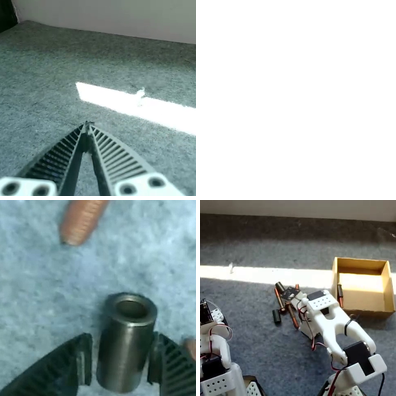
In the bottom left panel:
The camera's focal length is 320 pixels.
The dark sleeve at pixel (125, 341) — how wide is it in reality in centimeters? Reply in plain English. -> The real width of the dark sleeve at pixel (125, 341) is roughly 1.7 cm.
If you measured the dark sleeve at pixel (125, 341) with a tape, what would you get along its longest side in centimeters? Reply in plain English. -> In real life, the dark sleeve at pixel (125, 341) is about 3.5 cm long.
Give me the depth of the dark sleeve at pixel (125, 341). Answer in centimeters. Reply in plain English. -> The z-distance from the camera to the dark sleeve at pixel (125, 341) is 9.9 cm.
